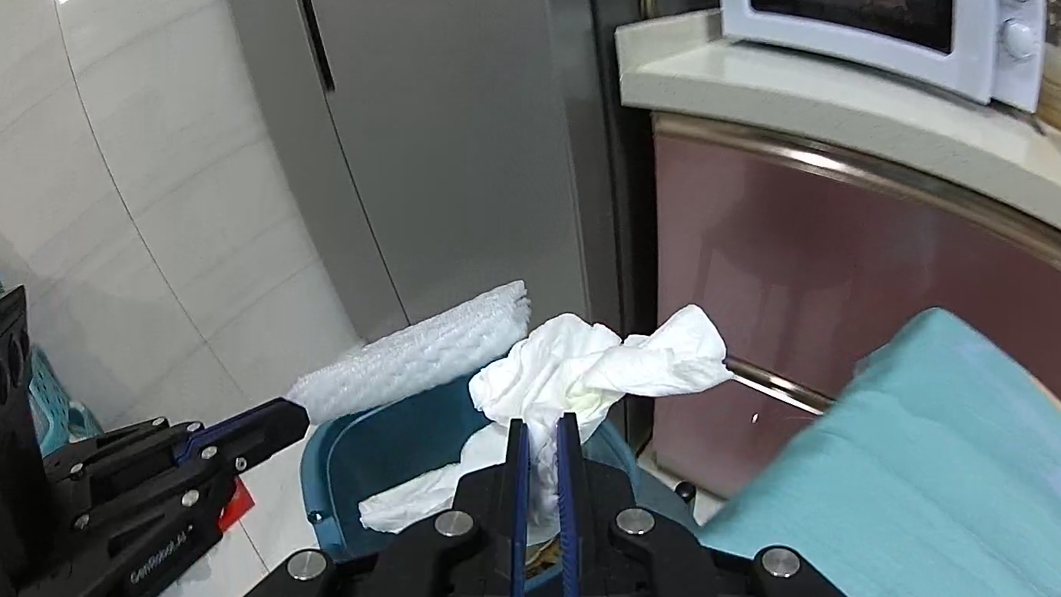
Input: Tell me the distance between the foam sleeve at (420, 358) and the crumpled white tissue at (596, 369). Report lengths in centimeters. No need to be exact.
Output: 7
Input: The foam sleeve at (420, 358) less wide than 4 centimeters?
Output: yes
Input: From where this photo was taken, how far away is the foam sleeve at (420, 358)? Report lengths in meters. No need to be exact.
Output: 0.17
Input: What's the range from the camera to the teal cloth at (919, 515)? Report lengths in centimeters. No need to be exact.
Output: 15
